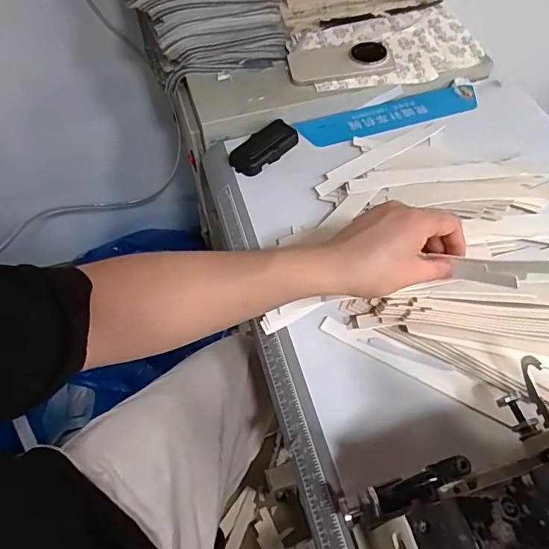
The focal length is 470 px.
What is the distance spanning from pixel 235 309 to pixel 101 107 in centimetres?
79.2

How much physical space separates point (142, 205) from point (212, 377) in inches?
28.77

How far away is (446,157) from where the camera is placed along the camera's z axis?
0.66m

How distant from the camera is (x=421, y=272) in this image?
42.6 centimetres

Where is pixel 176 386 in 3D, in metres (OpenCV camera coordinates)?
(-0.128, 0.146, 0.608)

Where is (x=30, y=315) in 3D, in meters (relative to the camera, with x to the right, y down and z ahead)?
(-0.170, 0.029, 0.325)

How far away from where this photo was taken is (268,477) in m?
1.07

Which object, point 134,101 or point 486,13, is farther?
point 486,13

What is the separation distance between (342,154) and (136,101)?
1.782 feet

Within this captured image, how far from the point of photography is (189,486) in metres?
0.52

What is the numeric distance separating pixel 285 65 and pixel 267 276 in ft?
1.57

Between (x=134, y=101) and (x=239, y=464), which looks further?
(x=134, y=101)

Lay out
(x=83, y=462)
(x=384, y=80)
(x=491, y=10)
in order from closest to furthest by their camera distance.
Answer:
(x=83, y=462) < (x=384, y=80) < (x=491, y=10)

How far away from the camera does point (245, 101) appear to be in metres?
0.70

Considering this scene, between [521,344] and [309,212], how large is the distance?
11.76 inches

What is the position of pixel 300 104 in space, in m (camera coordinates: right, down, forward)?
(0.039, -0.256, 0.704)

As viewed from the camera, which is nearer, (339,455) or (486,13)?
(339,455)

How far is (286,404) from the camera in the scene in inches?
19.76

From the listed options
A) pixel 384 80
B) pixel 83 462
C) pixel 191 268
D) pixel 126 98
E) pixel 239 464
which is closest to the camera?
pixel 191 268

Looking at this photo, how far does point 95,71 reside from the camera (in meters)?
0.92

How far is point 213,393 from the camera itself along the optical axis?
23.21 inches

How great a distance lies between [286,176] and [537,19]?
39.57 inches

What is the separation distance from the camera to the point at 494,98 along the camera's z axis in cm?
72.1
